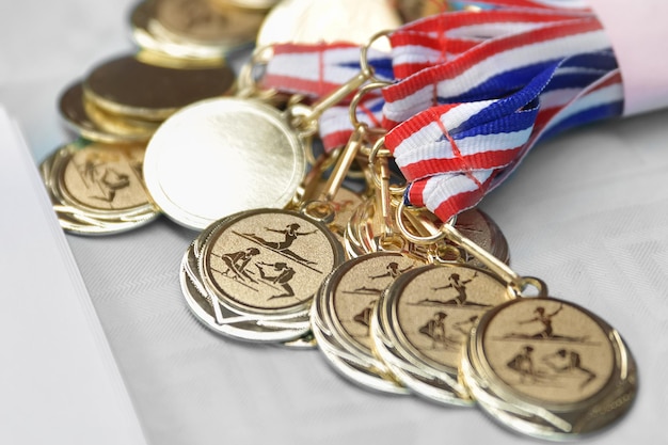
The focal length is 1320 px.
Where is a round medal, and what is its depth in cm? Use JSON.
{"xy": [550, 368], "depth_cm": 36.9}
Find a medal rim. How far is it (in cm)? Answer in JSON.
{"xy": [530, 403], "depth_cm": 36.3}
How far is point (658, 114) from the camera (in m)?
0.479
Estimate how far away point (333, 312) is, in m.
0.388
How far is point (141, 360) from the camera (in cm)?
39.4
